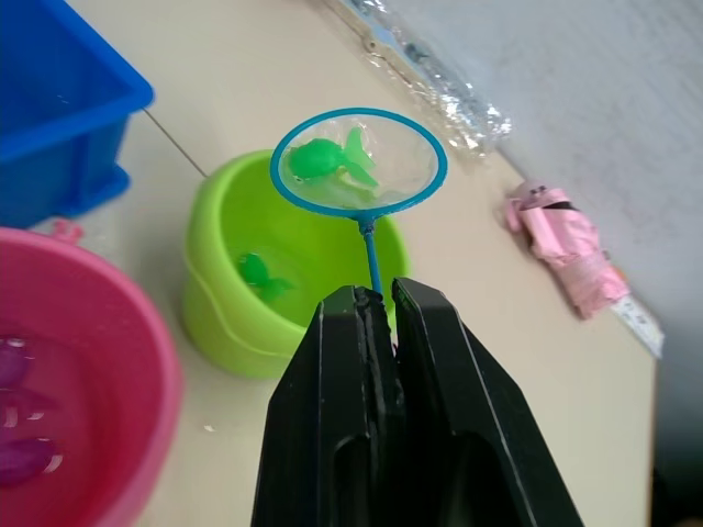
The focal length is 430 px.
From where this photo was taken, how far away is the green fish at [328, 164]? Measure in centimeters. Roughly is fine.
18 centimeters

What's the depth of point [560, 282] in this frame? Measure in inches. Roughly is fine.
20 inches

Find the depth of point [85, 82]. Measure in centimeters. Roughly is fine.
24 centimeters

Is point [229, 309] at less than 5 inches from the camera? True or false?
false

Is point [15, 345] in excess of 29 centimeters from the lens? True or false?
false

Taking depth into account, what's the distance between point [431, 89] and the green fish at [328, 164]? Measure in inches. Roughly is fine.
17 inches

